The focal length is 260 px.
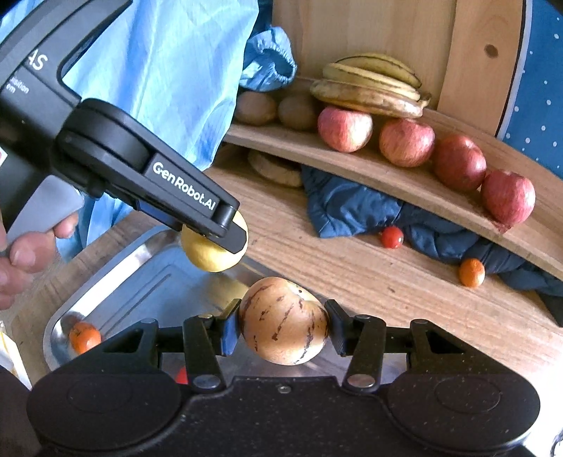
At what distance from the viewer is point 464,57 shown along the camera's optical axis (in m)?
0.20

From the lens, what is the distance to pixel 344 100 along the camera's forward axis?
0.25 m

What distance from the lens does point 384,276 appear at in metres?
0.25

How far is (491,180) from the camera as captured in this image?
0.708 feet

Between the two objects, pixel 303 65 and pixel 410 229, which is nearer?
pixel 410 229

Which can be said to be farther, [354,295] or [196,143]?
[196,143]

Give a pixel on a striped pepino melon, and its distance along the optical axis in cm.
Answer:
(283, 322), 10.8 cm

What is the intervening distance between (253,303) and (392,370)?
0.424 ft

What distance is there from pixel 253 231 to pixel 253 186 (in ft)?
0.30

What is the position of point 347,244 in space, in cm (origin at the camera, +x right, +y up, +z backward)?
(6.9, -0.3, -28.1)

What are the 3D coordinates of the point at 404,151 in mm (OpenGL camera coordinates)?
(130, 98, -253)

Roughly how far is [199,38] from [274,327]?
35.0 centimetres

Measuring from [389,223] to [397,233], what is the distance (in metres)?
0.02

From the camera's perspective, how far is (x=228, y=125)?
1.057 ft

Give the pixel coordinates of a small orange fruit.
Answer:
(84, 336)

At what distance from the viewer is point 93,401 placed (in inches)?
1.53

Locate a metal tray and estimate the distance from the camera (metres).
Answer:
(116, 277), 0.220 metres

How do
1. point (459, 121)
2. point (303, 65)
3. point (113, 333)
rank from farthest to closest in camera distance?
point (303, 65) > point (459, 121) > point (113, 333)

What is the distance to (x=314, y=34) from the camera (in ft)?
0.95

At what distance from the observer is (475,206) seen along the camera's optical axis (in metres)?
0.24
